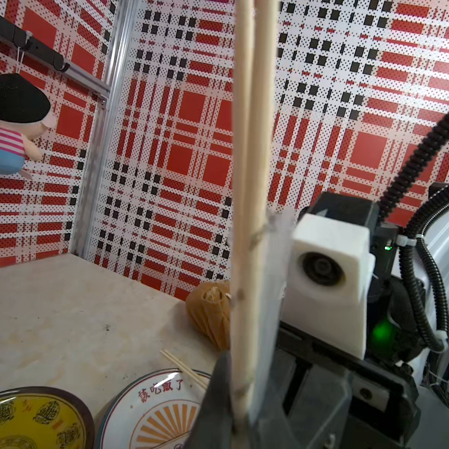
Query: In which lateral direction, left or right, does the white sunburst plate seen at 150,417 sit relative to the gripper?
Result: left
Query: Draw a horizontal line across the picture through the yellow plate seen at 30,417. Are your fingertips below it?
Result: No.
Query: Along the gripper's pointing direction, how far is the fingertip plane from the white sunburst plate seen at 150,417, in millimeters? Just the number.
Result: 121
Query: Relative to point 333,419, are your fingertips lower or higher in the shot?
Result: Higher.
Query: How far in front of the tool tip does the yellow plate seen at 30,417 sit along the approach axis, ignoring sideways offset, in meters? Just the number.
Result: 0.10
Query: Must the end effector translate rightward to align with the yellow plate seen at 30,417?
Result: No.
